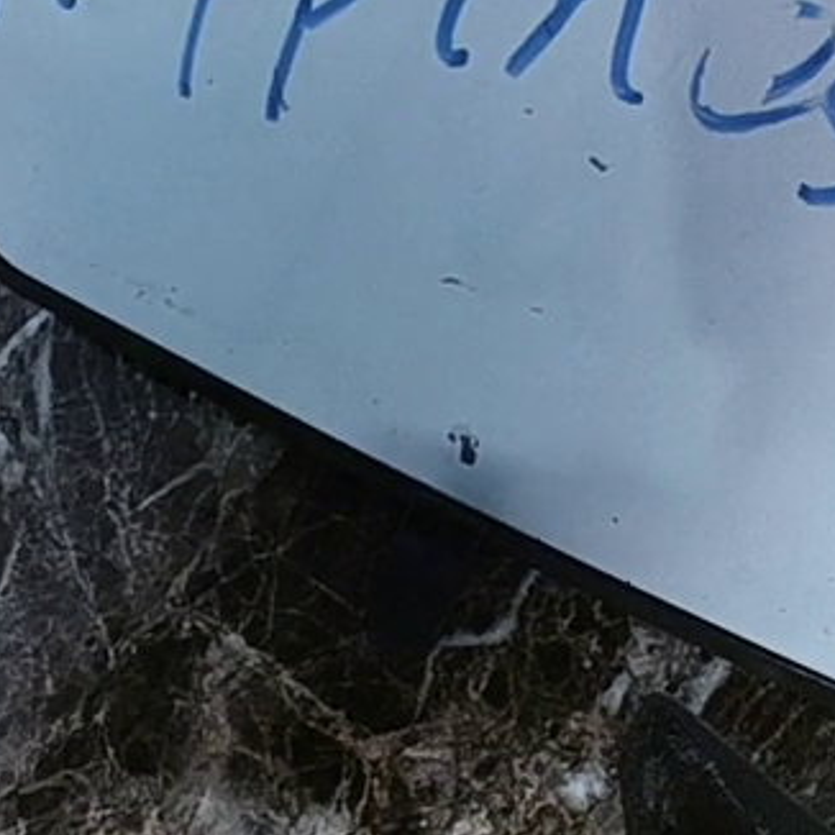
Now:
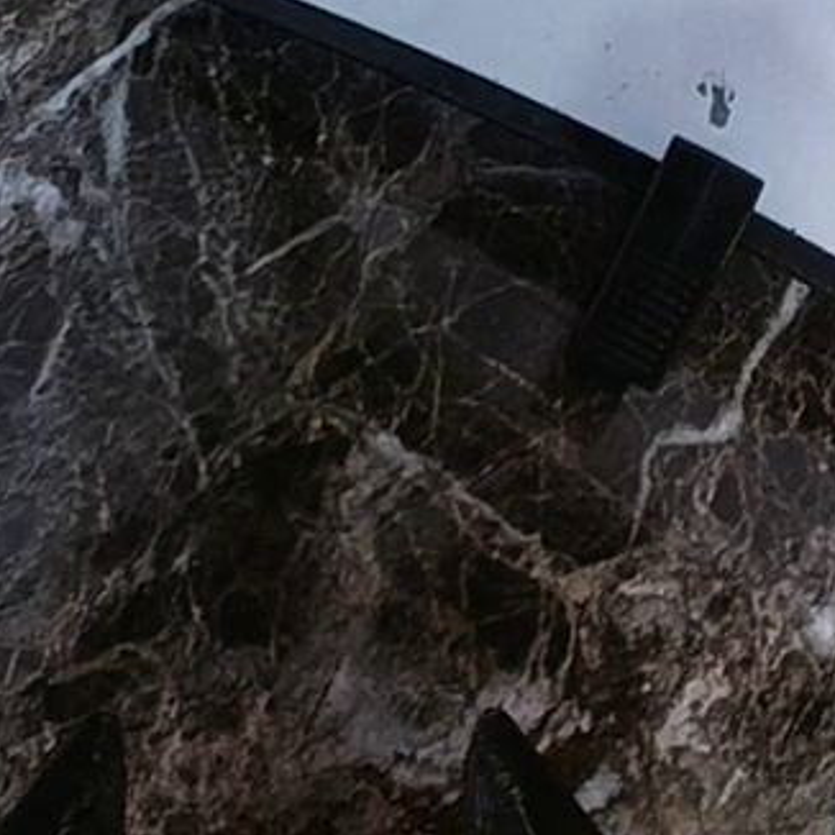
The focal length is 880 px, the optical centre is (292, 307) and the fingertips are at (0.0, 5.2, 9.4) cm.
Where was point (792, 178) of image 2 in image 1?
[528, 504]
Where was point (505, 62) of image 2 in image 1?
[302, 405]
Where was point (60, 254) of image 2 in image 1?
[9, 489]
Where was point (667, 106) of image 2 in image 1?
[426, 447]
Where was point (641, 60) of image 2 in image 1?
[403, 413]
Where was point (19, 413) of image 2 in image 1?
out of view
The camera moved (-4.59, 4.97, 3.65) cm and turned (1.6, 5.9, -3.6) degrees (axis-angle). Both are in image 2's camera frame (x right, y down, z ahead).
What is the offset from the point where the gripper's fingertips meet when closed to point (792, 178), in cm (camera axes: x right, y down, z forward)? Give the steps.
Match in image 1: (528, 504)
Lens distortion: too large to triangulate
Depth ~ 10.1 cm
Right of the camera ~ 6.5 cm
Down from the camera ~ -1.7 cm
From the fingertips = (right, down, depth) - fingertips = (6.5, -1.7, 10.1) - (0.0, 5.2, 9.4) = (6.5, -6.9, 0.7) cm
Would closing now pinch that exact spot? no
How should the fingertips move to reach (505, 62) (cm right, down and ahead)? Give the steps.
Match in image 1: (302, 405)
Lens distortion: small
Without the rotation = (302, 405) rotated by (-1.6, -5.9, 3.6) degrees = (204, 428)
Disparity in y = 428 - 62 = 366 px
Pixels from centre = 428 - 307 = 121 px
Depth = (focal length * move down - pixels from centre * move ahead) / disparity = (880 * 4.97 - 121 * 3.65) / 366 = (4373.6 - 441.65) / 366 = 3931.95 / 366 = 10.7 cm
Right of the camera ~ 2.7 cm
Down from the camera ~ -3.1 cm
From the fingertips = (right, down, depth) - fingertips = (2.7, -3.1, 10.7) - (0.0, 5.2, 9.4) = (2.7, -8.3, 1.3) cm
Would closing now pinch that exact spot? no
